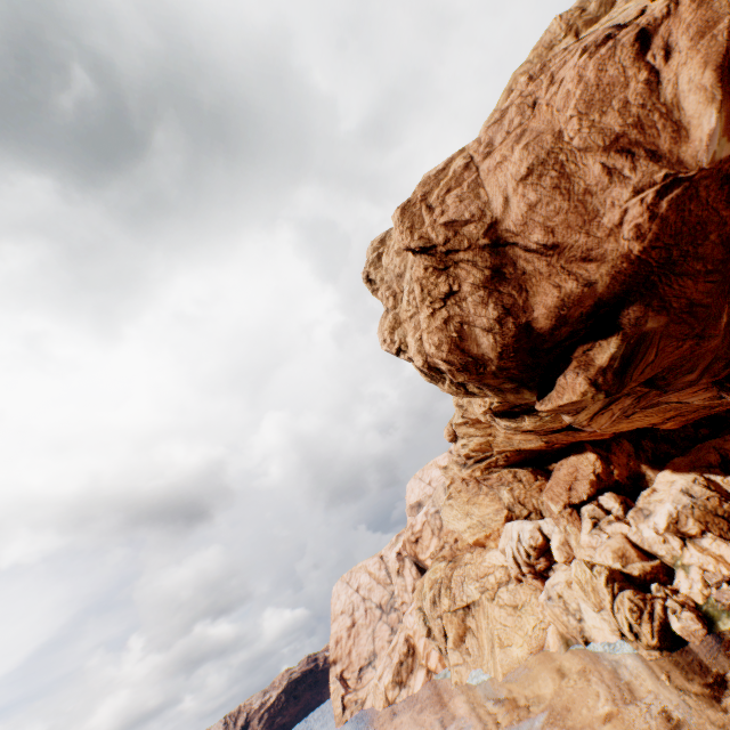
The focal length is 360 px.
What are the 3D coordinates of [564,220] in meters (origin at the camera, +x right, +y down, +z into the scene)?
(8.32, -6.03, 15.25)

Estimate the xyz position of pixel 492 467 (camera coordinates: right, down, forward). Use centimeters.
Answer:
(2090, 1677, 5997)

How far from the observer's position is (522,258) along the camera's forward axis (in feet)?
56.2

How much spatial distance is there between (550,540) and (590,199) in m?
53.2

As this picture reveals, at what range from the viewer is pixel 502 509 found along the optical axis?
62.0 meters

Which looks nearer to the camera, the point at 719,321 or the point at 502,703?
the point at 719,321

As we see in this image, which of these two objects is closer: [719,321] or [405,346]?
[719,321]

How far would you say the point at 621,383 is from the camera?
16.9m

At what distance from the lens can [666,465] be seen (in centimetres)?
4403

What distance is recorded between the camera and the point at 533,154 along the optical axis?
15641 mm

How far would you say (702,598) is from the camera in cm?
3244

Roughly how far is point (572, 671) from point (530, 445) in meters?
25.1

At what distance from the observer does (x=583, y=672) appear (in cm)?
3734

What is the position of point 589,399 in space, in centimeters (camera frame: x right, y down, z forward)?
(1087, 169, 1770)

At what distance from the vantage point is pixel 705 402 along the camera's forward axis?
27094mm

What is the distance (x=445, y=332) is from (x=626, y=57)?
41.9 feet

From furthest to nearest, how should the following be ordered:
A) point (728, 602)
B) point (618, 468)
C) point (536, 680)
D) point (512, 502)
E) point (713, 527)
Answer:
point (512, 502) → point (618, 468) → point (536, 680) → point (713, 527) → point (728, 602)

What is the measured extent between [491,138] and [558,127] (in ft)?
14.7

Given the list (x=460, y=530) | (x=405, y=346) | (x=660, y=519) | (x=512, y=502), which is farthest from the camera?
(x=460, y=530)

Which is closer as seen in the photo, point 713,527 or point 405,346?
point 405,346

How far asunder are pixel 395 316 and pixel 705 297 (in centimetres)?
1569

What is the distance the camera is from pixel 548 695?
37.8 metres

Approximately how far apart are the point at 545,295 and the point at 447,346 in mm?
5393
